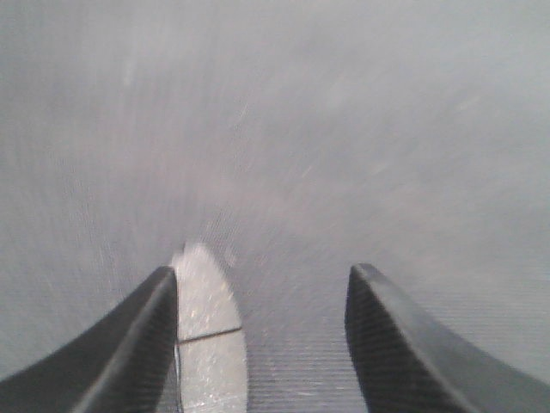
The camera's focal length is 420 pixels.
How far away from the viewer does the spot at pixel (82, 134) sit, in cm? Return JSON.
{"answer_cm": 28.8}
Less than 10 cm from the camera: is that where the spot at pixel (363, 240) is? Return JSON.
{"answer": false}
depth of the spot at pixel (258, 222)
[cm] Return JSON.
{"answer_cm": 27.4}
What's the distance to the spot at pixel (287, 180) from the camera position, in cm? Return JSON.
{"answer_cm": 29.7}
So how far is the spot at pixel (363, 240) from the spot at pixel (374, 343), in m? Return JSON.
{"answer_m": 0.187}
